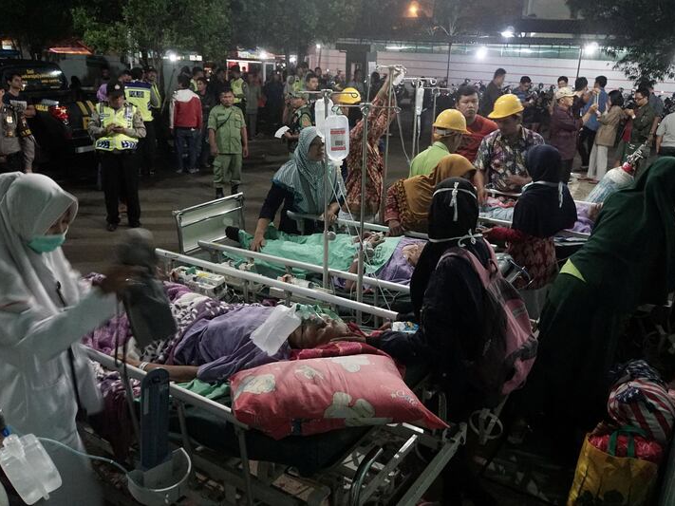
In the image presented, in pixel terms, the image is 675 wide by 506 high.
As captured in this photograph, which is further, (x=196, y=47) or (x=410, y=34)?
(x=410, y=34)

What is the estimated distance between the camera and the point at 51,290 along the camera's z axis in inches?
84.6

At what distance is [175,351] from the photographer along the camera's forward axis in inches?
128

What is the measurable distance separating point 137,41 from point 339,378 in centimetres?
1122

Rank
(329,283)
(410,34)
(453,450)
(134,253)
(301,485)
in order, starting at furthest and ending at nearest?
(410,34)
(329,283)
(301,485)
(453,450)
(134,253)

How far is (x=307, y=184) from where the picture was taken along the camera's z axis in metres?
5.08

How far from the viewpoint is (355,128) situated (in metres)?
6.40

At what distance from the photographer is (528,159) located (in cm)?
406

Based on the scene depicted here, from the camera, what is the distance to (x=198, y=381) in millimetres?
2932

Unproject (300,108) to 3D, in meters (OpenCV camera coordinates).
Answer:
(-0.54, -2.12, 8.51)

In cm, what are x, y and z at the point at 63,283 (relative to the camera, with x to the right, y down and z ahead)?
(-107, 12, 228)

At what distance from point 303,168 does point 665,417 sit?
330 centimetres

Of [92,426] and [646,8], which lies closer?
[92,426]

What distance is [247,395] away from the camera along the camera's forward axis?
2.41 m

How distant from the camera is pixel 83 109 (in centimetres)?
1009

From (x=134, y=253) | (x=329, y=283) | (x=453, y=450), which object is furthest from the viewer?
(x=329, y=283)

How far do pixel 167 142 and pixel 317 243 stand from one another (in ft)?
27.7

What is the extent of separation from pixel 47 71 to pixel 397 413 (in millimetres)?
10632

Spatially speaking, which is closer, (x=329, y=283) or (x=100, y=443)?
(x=100, y=443)

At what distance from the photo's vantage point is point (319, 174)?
16.7 ft

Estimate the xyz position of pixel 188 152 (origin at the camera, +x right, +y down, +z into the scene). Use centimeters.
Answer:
(-284, -192, 1106)

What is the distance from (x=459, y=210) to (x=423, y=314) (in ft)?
1.76

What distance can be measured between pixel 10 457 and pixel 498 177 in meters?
4.93
